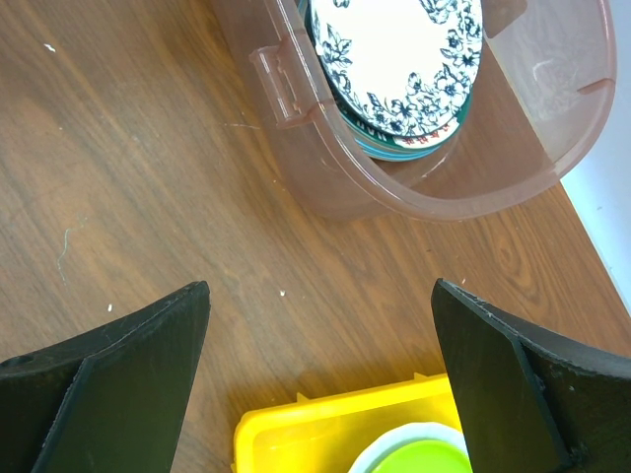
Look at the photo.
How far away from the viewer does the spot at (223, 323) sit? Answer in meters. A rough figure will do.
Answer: 0.33 m
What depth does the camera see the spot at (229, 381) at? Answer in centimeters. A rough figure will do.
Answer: 33 cm
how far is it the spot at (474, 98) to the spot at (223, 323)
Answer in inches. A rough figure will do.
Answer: 16 in
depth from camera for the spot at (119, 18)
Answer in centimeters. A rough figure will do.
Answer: 33 cm
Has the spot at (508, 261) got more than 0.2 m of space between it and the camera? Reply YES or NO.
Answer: YES
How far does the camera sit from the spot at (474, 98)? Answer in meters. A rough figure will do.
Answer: 0.48 m
